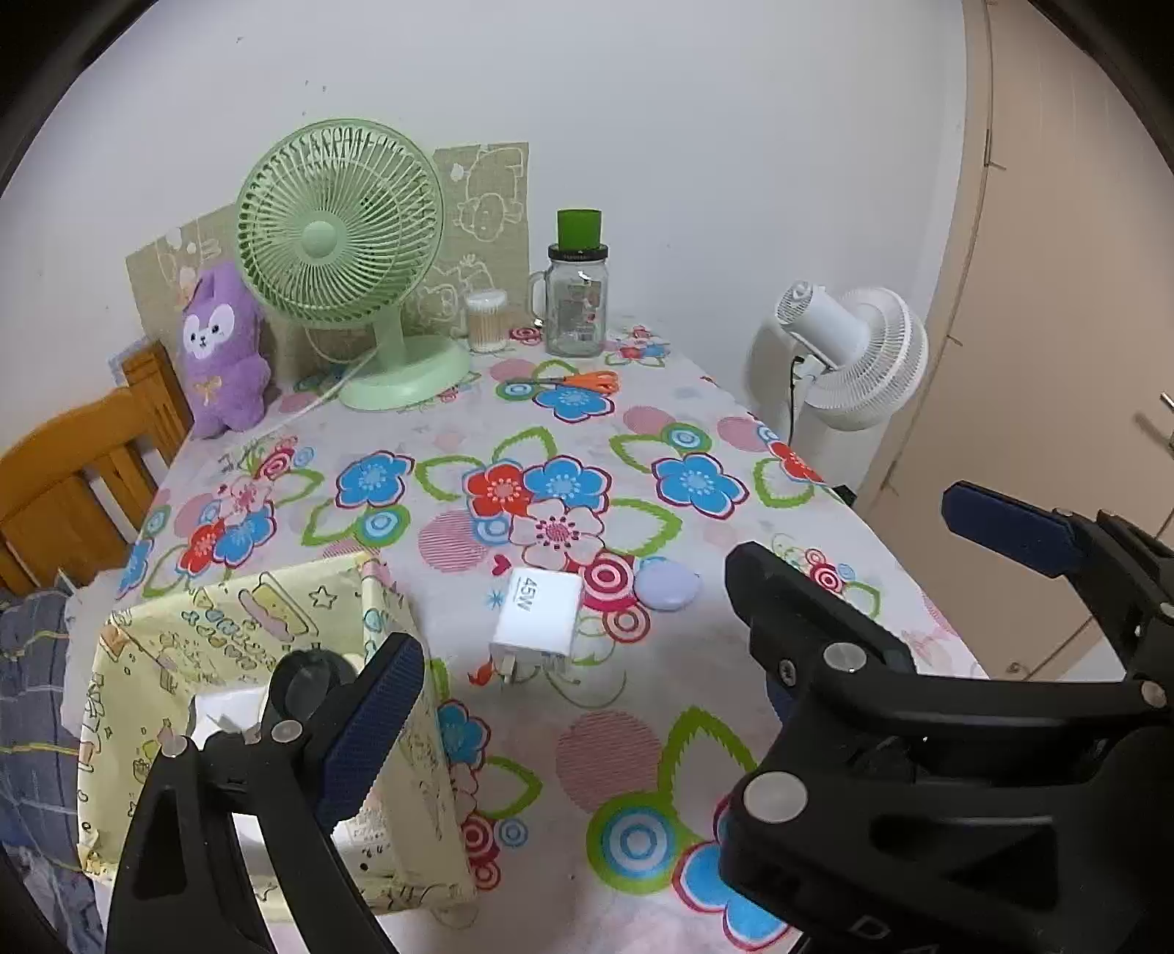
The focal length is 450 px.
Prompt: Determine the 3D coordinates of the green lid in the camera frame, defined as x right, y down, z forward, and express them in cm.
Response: (-1.3, -32.1, 44.3)

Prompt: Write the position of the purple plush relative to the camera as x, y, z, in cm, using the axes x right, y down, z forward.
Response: (-44.4, -20.0, 37.8)

